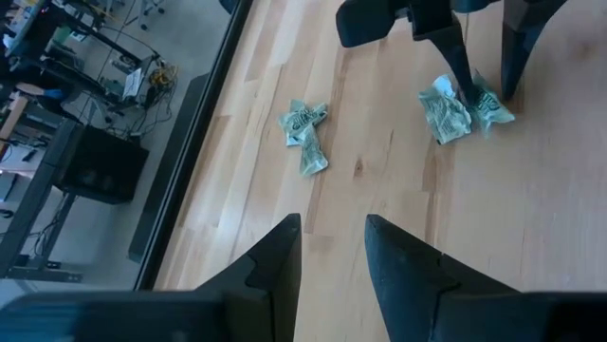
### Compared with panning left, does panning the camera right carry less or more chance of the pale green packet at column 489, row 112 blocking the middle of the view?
more

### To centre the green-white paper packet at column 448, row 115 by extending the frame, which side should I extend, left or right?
right

